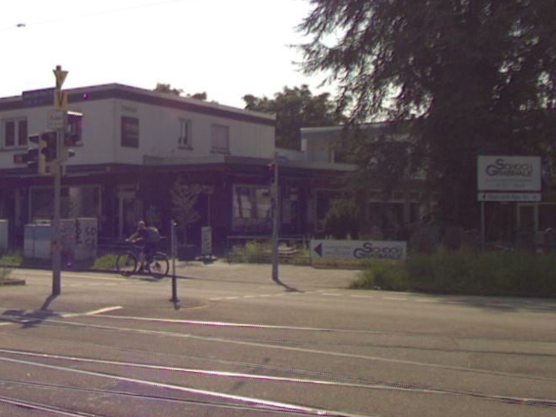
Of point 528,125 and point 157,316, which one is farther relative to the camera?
point 528,125

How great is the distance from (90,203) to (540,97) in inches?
853

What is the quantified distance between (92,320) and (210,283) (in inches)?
428

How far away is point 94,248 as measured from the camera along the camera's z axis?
28.3 m

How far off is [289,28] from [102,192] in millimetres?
10583

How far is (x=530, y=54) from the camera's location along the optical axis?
1291 inches

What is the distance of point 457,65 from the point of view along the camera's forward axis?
31.6 metres

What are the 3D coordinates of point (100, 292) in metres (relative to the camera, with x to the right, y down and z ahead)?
(-3.90, 1.83, 18.68)

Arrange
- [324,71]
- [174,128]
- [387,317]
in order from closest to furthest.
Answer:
[387,317], [324,71], [174,128]

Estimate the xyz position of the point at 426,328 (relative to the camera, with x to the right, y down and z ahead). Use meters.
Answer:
(2.08, 1.72, 13.47)

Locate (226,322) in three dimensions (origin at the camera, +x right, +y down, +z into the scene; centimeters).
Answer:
(-80, 171, 1334)

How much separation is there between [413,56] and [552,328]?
18.1m

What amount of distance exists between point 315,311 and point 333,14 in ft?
66.0

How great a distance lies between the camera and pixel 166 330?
1214 cm

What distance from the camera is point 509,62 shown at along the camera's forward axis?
3176 centimetres

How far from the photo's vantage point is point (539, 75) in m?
32.7

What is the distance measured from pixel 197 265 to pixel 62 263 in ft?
14.9

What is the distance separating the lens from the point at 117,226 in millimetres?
37470

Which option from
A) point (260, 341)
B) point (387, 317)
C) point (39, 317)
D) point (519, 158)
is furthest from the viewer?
point (519, 158)

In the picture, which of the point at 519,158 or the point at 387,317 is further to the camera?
the point at 519,158

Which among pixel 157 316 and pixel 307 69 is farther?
pixel 307 69

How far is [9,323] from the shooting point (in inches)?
483

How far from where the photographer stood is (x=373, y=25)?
32621 mm
